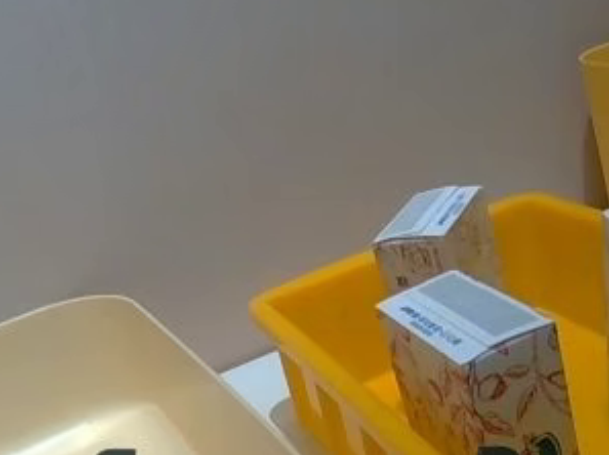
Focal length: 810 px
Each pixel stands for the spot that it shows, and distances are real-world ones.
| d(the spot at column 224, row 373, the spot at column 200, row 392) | 6.1 in. |
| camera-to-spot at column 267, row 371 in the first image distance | 19.5 in. |
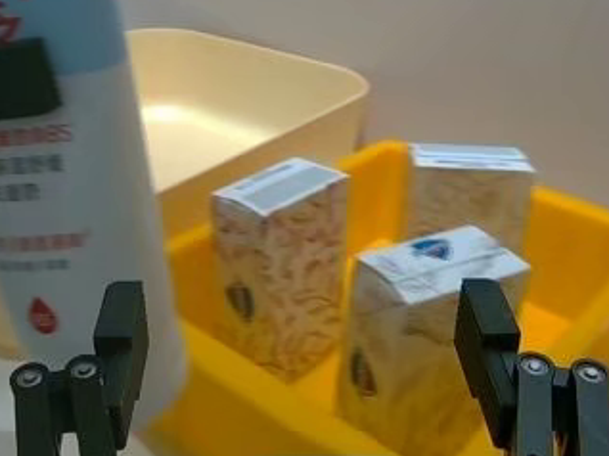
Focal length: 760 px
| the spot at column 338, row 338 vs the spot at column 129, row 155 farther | The spot at column 338, row 338. |
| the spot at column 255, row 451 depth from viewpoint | 11.5 in. |
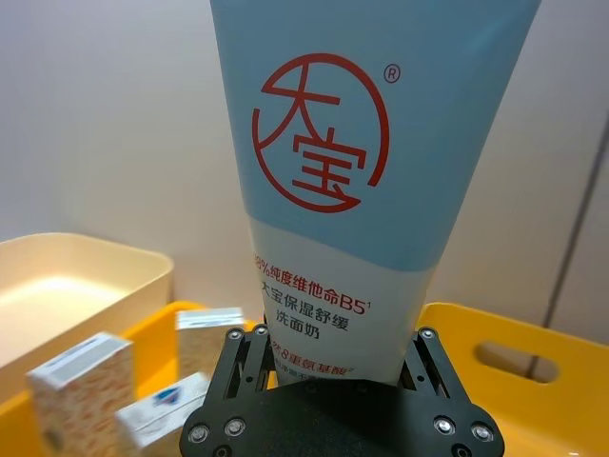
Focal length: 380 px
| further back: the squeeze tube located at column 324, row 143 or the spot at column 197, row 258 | The spot at column 197, row 258. |
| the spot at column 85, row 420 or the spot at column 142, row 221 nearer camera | The spot at column 85, row 420. |
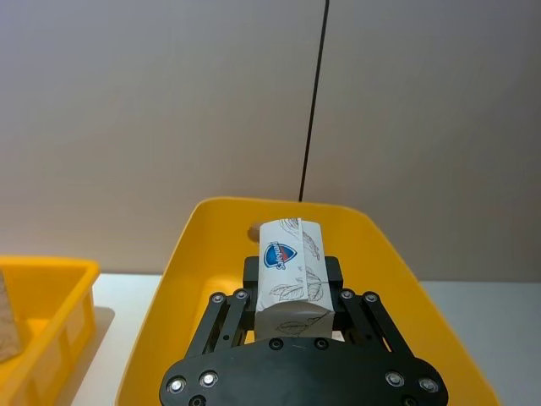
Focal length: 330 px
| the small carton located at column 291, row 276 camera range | 5.9 in. |
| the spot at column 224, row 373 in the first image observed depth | 20.0 in. |
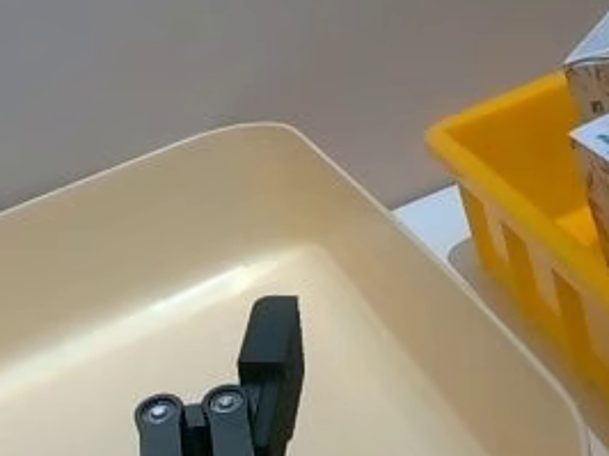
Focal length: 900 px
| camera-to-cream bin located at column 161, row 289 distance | 19.2 in. |
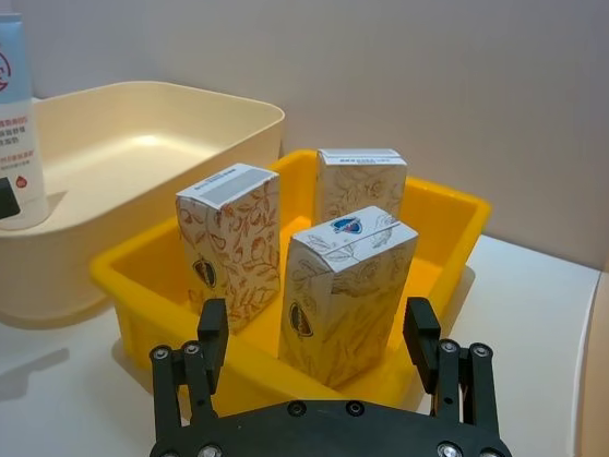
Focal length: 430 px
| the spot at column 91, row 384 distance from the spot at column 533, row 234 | 15.7 in. |
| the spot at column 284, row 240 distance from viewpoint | 15.6 in. |
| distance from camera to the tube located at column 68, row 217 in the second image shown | 7.9 in. |
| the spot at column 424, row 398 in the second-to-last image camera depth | 13.8 in. |
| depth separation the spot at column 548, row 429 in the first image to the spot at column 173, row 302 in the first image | 8.9 in. |
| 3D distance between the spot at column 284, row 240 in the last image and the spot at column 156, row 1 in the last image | 14.3 in. |
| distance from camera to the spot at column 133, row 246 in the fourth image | 16.7 in. |
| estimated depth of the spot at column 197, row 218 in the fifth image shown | 18.9 in. |
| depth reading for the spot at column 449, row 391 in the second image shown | 12.4 in. |
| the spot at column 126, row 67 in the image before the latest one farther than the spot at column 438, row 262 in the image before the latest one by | 6.6 in. |
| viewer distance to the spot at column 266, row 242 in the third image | 4.1 in. |
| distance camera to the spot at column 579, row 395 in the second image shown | 5.8 in. |
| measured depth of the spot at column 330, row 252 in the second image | 14.6 in. |
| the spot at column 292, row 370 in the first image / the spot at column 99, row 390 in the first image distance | 5.5 in. |
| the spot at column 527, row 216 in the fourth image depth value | 18.2 in. |
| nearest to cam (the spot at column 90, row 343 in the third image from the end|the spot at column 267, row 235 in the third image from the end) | The spot at column 267, row 235 in the third image from the end. |
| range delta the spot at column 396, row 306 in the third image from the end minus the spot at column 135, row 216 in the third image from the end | -4.3 in. |
